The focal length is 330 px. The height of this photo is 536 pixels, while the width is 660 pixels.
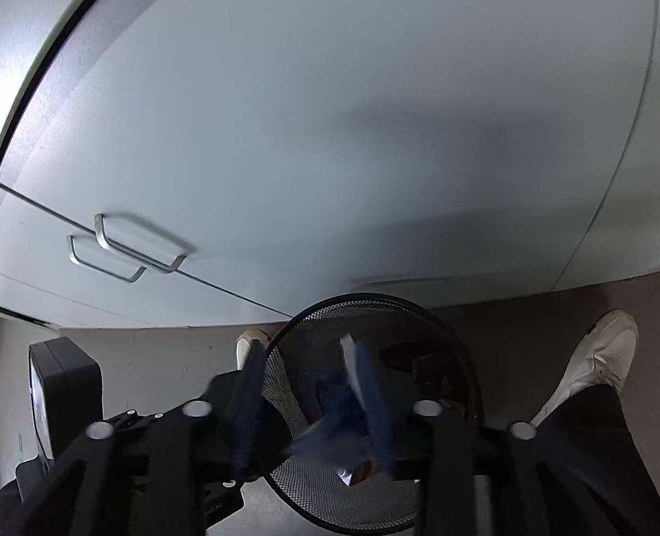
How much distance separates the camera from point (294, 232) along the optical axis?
26.7cm

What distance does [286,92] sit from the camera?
0.13 metres

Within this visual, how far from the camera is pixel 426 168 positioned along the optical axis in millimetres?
182

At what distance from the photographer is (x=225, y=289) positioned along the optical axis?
42.9cm

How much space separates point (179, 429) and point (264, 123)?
13.5cm

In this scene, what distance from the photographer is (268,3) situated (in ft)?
0.27

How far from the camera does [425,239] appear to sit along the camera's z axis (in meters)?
0.28

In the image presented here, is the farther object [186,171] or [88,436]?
[186,171]

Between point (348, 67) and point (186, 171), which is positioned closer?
point (348, 67)

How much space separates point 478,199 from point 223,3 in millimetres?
198

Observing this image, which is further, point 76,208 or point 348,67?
point 76,208

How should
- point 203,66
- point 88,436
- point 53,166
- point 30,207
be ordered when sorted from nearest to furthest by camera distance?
1. point 88,436
2. point 203,66
3. point 53,166
4. point 30,207

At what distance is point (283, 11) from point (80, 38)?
0.08 metres

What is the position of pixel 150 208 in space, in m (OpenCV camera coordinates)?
(-0.136, -0.045, 0.220)

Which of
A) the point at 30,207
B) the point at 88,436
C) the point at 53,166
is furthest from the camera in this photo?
the point at 30,207

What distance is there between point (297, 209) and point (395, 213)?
0.07 meters

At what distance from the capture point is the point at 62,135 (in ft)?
0.42

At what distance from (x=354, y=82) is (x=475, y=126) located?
67mm

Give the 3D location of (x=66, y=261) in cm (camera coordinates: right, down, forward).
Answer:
(-32.1, -0.8, 30.7)

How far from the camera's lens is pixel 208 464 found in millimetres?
63

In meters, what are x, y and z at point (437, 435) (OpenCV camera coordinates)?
(0.027, 0.040, 0.069)

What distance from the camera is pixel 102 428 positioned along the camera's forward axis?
0.06 metres

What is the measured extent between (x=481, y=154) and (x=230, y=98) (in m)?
0.14
